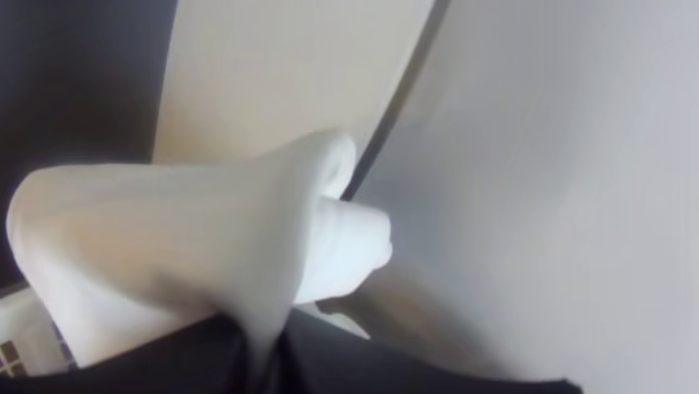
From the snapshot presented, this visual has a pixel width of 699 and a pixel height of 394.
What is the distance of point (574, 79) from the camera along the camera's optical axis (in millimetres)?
442

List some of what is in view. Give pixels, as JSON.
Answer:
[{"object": "loose white cloth", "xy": [163, 231]}]

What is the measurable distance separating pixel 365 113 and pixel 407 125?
0.073 m

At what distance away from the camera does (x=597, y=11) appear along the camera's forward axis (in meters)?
0.399

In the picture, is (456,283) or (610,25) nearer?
(610,25)

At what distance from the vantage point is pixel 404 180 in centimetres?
63.7

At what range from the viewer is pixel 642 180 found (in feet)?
1.378

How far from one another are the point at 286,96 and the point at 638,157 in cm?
55.6

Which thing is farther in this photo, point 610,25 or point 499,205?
point 499,205

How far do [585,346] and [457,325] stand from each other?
0.202 metres

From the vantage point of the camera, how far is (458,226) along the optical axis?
59.6cm

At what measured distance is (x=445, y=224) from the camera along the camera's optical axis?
1.995ft

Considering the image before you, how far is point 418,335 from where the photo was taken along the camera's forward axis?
0.693m

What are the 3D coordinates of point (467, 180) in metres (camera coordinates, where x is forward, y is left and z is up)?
(0.568, -0.155, 0.021)

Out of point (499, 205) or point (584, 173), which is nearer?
point (584, 173)

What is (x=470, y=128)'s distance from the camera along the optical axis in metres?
0.546

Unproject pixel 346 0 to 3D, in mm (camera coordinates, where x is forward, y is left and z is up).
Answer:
(613, -4, 286)

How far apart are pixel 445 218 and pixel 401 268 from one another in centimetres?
12.1
